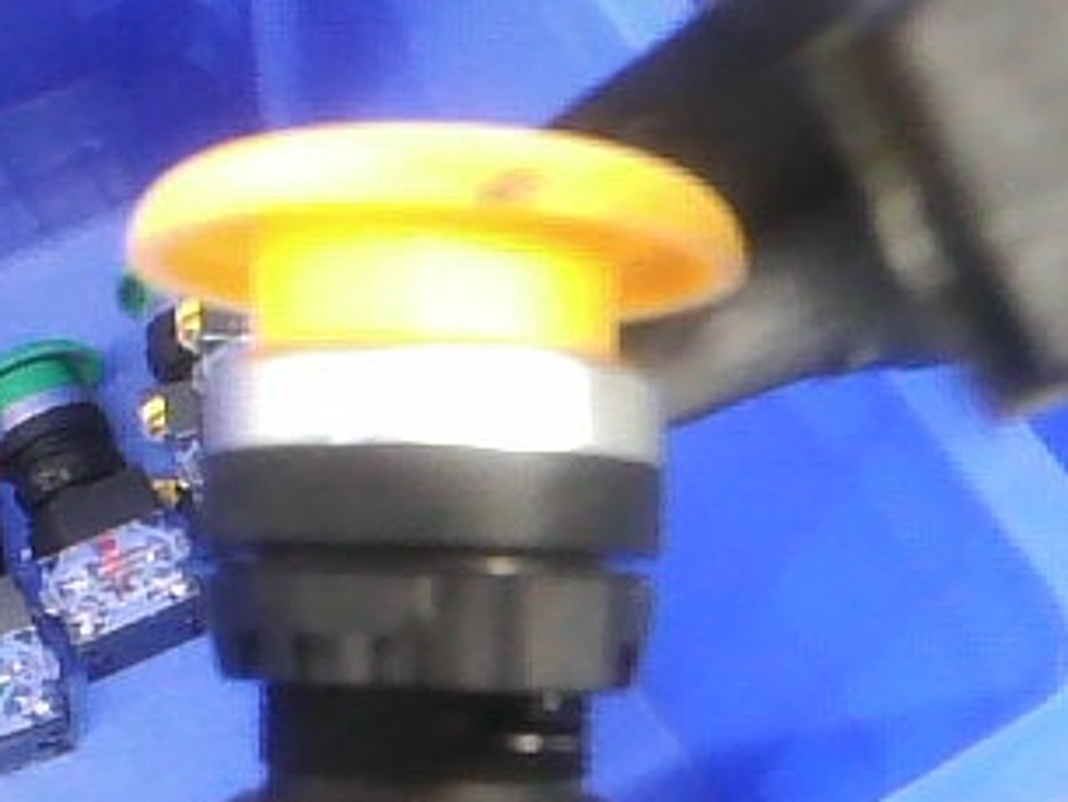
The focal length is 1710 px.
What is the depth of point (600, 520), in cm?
8.9
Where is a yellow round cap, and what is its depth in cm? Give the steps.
Position in the image: (351, 232)
Opposite edges: (131, 228), (740, 248)
Size in pixels = sqrt((740 - 131)^2 + (248 - 228)^2) = 609 px
Real size ≈ 3.3 cm
Depth = focal length * real size / size in pixels = 1710 * 3.3 / 609 = 9.3 cm
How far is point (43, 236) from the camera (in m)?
0.475
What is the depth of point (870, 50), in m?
0.087
